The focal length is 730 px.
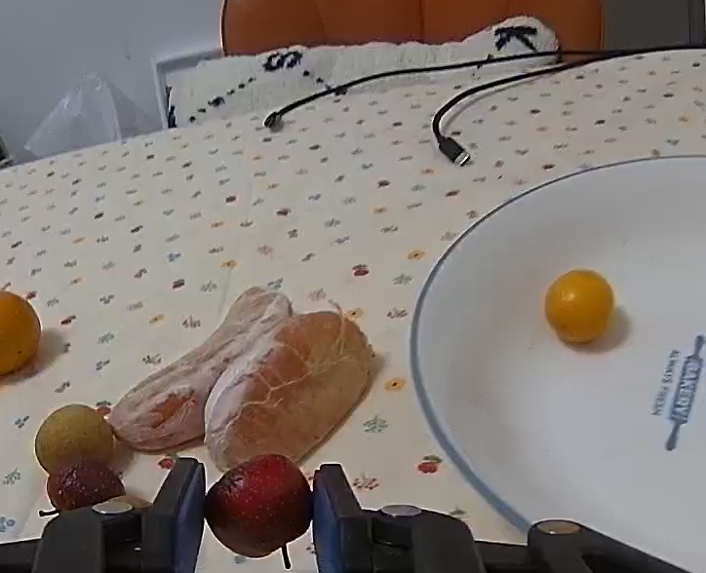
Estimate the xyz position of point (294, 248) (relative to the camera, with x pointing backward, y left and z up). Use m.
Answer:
(-0.348, 0.028, 0.018)

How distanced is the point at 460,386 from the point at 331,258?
0.139 meters

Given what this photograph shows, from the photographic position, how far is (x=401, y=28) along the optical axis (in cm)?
87.8

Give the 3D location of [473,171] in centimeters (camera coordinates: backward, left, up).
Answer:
(-38.7, -6.5, 6.2)

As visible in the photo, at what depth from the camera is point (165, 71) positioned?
171.1 centimetres

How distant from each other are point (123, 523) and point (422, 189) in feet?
0.989

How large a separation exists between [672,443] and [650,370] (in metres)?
0.033

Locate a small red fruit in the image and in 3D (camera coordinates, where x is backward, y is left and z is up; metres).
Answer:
[258,504], at (-0.122, 0.016, -0.038)

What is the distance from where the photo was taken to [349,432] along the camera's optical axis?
0.238 metres

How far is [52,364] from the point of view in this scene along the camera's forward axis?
0.302 meters

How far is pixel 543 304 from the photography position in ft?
0.828

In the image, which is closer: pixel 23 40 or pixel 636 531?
pixel 636 531

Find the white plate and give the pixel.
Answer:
[449, 343]

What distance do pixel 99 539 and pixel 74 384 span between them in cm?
22.0

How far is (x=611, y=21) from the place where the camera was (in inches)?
63.91

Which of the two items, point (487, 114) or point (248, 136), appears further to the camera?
point (248, 136)

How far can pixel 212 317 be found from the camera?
0.311m

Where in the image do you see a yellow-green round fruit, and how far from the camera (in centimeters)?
(73, 436), 23.0 centimeters

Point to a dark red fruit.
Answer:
[85,486]

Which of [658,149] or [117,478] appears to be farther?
[658,149]

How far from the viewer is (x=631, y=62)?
493 mm
